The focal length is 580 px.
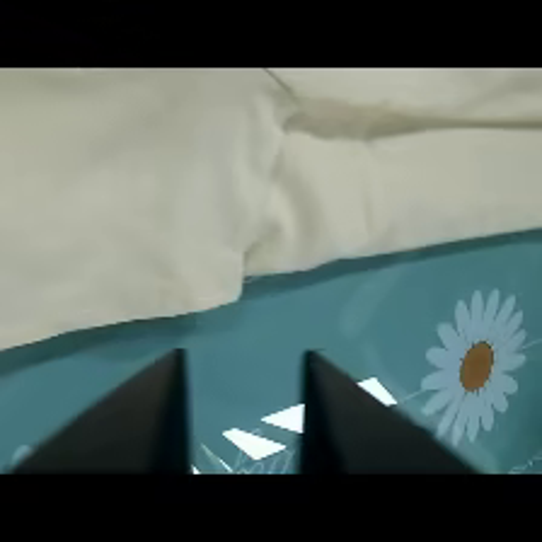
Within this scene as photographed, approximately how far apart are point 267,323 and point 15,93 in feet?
0.58

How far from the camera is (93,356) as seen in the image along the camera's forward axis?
0.28 metres

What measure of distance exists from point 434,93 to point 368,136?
0.206 ft

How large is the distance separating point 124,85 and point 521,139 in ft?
1.03

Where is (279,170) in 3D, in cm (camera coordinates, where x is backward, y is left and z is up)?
(-32.3, -1.5, 6.1)

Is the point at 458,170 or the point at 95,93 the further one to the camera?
the point at 458,170

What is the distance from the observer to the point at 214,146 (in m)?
0.30

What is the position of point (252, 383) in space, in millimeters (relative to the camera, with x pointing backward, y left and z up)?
(-337, 0, -60)

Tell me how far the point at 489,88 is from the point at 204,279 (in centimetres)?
25.5

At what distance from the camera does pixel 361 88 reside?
0.34 meters

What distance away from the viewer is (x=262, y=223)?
323mm

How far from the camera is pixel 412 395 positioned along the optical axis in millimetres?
419

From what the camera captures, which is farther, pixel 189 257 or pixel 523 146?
pixel 523 146

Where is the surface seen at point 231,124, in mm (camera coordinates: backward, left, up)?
(-301, 11, 81)

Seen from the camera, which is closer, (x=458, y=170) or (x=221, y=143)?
(x=221, y=143)

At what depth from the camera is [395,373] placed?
405mm

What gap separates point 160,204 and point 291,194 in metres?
0.08

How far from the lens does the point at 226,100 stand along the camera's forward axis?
0.30 m

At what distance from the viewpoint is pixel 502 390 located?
48.3 centimetres

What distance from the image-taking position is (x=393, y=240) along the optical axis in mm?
383

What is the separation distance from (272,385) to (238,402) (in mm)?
24
